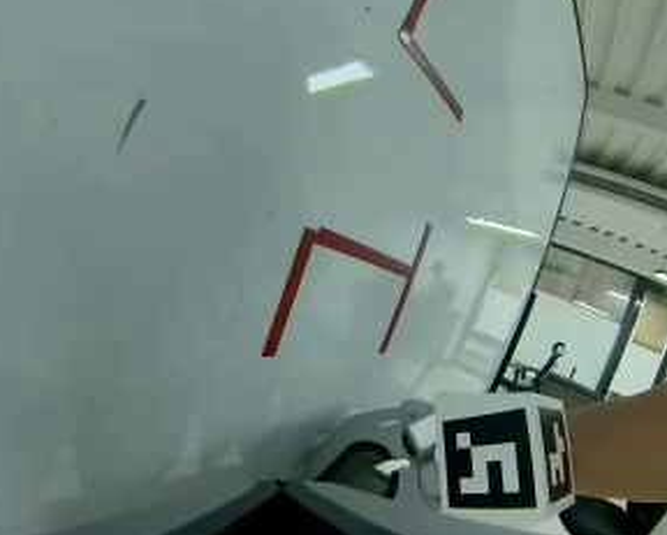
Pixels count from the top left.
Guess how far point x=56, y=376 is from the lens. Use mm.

111 mm

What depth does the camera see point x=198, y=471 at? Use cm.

18.3 cm

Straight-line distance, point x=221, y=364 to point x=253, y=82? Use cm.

14.3 cm

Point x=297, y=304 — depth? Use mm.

212 mm

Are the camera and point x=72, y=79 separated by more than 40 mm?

yes

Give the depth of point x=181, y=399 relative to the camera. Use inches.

6.4 in

